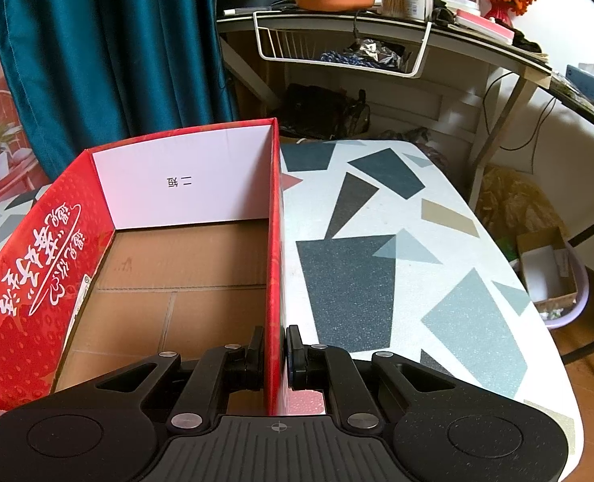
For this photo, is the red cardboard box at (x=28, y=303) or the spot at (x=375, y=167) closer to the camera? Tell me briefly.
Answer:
The red cardboard box at (x=28, y=303) is nearer.
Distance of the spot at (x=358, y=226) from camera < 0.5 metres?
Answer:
Yes
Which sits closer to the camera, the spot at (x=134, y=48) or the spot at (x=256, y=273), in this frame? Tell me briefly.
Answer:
The spot at (x=256, y=273) is closer to the camera.
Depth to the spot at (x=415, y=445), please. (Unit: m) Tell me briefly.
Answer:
Estimated at 0.045 metres.
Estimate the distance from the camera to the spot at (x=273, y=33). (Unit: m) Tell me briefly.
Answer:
It's 0.553 metres away.
